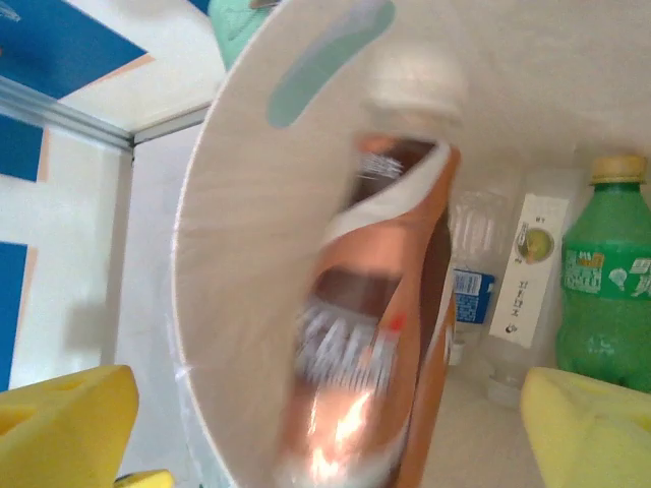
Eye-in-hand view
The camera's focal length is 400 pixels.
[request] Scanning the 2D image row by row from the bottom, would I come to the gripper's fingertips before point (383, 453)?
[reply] No.
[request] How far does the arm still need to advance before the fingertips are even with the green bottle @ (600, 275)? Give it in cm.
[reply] 16 cm.
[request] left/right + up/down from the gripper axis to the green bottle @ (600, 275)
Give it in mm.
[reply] 180 mm to the right / 63 mm down.
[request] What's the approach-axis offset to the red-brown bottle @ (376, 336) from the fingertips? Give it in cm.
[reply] 4 cm.
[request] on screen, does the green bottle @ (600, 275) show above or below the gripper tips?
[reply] Above.
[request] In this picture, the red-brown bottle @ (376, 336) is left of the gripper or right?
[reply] Right.
